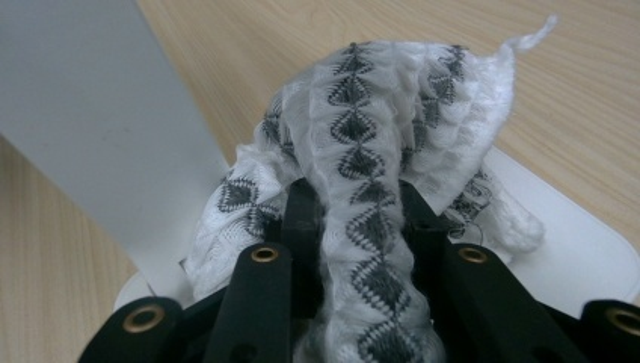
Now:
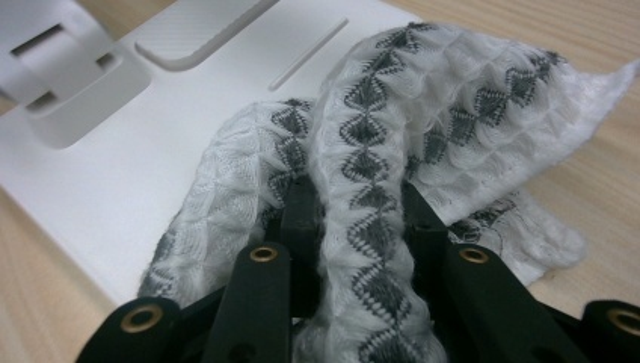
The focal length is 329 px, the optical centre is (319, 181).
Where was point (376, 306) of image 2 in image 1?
moved
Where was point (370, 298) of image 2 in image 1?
moved
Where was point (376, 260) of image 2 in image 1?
moved
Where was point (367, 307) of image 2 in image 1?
moved
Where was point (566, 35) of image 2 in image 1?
out of view
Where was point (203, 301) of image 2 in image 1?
on the gripper
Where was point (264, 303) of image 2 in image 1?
on the gripper
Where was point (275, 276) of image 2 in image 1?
on the gripper
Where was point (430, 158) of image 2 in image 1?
moved
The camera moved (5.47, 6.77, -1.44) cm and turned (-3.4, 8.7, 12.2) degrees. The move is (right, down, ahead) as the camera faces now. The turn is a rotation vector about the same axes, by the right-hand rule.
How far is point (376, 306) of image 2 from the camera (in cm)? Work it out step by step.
Same point in image 1: it moved, so can't triangulate
Depth ~ 5.7 cm
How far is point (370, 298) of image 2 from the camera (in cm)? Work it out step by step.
Same point in image 1: it moved, so can't triangulate
Depth ~ 5.8 cm
